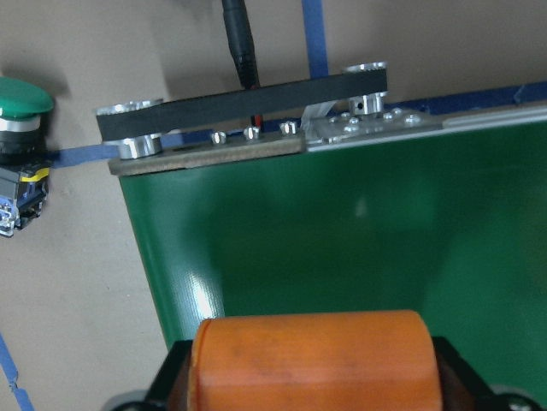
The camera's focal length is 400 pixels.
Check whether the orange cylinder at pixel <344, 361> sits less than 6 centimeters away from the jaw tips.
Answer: Yes
